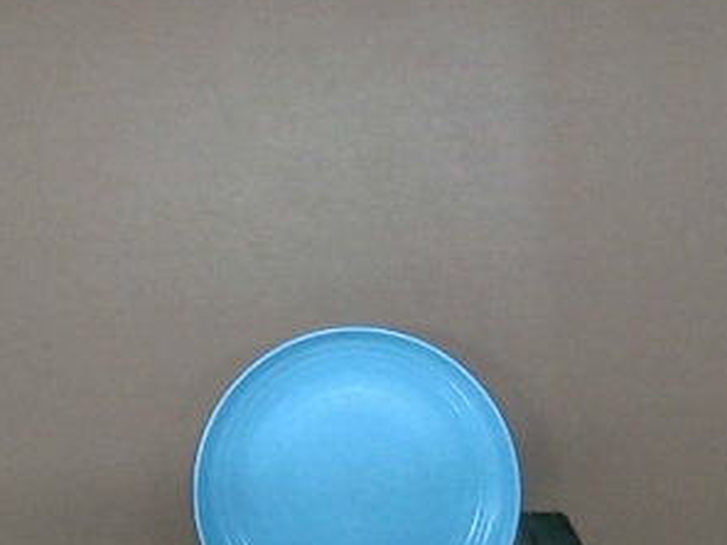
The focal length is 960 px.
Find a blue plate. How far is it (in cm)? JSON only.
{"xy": [354, 470], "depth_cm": 59.4}
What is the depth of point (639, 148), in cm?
61.6
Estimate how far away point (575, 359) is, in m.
0.603
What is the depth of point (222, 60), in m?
0.629
